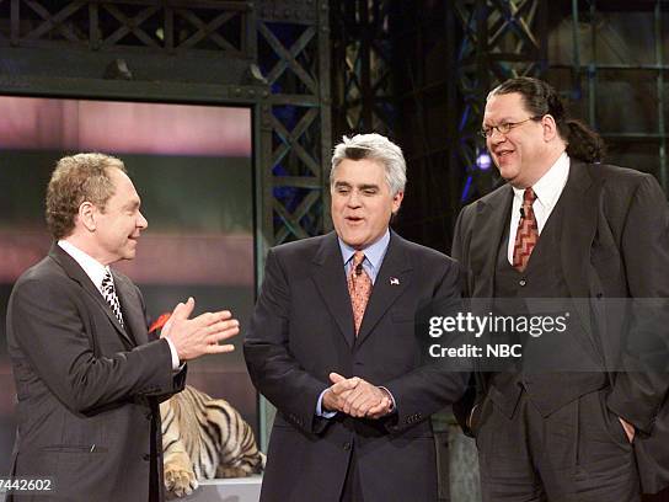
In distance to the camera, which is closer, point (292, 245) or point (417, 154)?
point (292, 245)

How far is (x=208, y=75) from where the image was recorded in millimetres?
14200

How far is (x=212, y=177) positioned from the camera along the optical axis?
14.3 meters

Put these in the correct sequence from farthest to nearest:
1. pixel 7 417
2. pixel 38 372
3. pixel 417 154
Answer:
pixel 417 154, pixel 7 417, pixel 38 372

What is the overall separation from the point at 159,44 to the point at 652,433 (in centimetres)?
966

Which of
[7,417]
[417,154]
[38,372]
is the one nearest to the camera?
[38,372]

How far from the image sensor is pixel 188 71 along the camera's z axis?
14.1 metres

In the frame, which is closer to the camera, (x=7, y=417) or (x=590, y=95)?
(x=7, y=417)

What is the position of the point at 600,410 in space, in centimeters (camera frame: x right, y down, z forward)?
(64, 38, 547)

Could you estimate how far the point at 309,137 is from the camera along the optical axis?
1513cm

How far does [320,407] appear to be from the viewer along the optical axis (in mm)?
5414

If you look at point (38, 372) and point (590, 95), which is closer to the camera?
point (38, 372)

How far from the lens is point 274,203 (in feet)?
47.8

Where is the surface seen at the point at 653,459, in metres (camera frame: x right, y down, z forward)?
(0.76, 0.50, 5.44)

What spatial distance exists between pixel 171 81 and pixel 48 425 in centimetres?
871

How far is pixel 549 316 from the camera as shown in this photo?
567cm

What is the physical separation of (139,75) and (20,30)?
98 centimetres

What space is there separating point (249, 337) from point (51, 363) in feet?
2.03

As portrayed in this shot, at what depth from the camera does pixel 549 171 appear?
592 centimetres

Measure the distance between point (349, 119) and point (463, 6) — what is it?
14.4 ft

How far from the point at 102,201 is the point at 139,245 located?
818 cm

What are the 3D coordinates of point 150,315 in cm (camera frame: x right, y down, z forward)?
(-109, 38, 1354)

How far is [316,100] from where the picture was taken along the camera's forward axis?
14.7m
